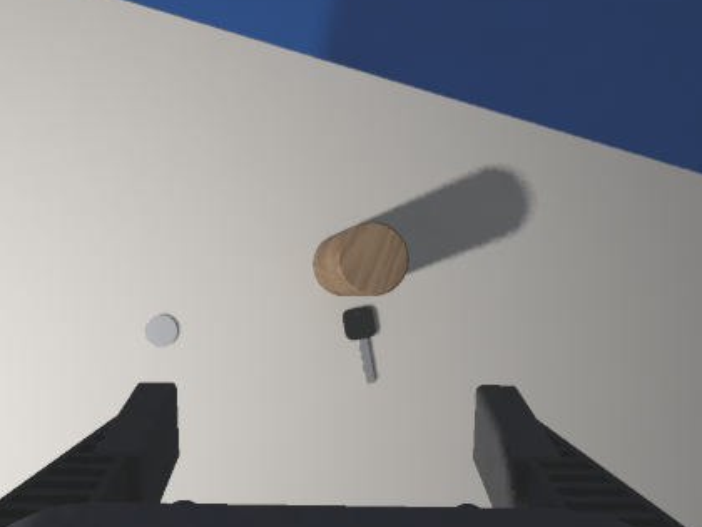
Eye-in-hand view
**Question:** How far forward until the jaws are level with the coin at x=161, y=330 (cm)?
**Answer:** 33.1 cm.

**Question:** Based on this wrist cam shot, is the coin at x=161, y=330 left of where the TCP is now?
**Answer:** Yes.

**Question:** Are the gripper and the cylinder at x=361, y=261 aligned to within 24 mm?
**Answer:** No.

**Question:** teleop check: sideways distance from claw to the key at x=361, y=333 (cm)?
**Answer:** 2.8 cm right.

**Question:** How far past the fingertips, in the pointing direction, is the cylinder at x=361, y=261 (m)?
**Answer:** 0.290 m.

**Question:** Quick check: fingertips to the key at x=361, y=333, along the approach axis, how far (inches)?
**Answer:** 14.0 in.

